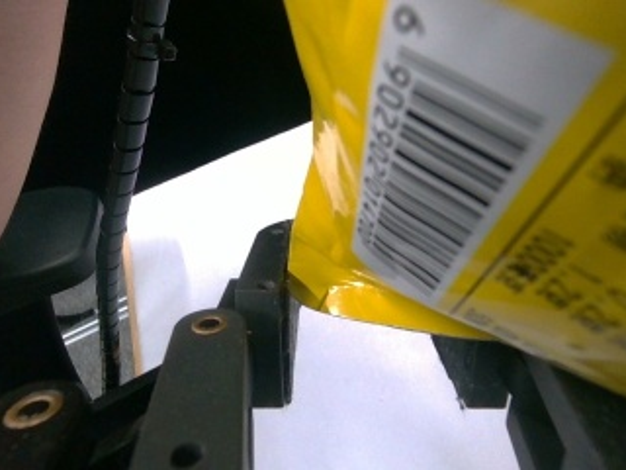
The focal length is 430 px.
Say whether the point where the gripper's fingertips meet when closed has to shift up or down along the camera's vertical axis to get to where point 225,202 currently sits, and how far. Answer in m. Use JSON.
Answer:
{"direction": "up", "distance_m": 0.032}

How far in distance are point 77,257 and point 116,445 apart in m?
0.204

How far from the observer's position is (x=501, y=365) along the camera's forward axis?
0.078 m

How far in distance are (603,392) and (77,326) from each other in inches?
51.86

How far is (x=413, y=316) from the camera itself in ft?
0.242

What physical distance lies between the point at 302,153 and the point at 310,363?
7.38 inches

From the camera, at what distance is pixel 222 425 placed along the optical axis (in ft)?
0.172

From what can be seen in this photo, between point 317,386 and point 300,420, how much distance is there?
0.058ft

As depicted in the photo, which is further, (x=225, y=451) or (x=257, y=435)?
(x=257, y=435)

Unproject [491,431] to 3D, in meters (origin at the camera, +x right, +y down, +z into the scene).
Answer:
(0.076, 0.084, 0.177)

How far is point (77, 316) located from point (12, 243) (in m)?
1.087

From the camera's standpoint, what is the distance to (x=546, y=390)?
2.43 inches

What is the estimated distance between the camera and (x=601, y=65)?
4.0 centimetres

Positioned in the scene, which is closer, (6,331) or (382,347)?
(382,347)

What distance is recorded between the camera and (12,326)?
0.881 ft

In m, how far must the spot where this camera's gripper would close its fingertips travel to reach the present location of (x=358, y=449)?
0.116

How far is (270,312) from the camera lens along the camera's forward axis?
8.0 centimetres

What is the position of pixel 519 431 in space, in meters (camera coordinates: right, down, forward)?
(0.036, 0.034, 0.072)

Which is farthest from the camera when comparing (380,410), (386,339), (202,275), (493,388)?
(202,275)

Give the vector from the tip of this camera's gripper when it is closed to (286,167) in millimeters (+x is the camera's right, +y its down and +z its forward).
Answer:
(-34, -61, 233)

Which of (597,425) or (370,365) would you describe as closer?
(597,425)

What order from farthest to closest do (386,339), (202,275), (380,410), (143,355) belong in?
(202,275) > (143,355) > (386,339) > (380,410)

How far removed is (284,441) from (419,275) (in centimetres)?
16.6

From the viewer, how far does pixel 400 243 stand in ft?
0.196

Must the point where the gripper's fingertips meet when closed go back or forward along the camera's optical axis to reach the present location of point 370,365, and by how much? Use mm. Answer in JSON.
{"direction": "forward", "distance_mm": 101}

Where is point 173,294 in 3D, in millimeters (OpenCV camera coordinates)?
(-91, 39, 281)

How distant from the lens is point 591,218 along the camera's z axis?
0.043 m
